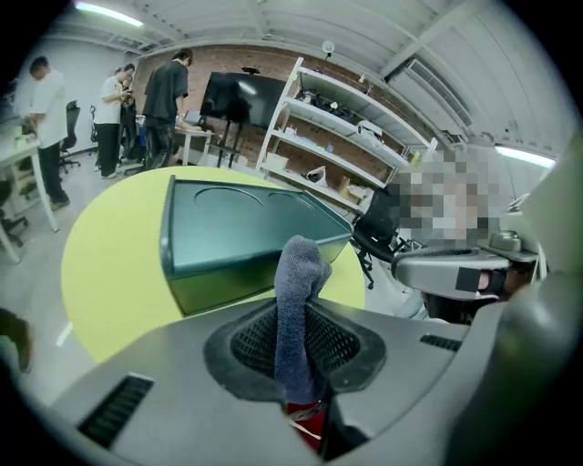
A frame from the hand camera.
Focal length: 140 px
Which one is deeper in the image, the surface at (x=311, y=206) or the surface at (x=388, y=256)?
The surface at (x=388, y=256)
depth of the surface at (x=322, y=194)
248 centimetres
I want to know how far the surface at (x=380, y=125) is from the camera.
169 centimetres
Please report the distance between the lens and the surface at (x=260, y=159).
168 centimetres
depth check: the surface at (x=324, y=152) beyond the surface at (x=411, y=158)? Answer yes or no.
No
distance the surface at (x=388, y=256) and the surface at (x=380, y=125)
208 centimetres
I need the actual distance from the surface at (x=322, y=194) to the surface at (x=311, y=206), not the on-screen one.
238 centimetres
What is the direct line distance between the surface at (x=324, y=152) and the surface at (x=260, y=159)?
83 centimetres
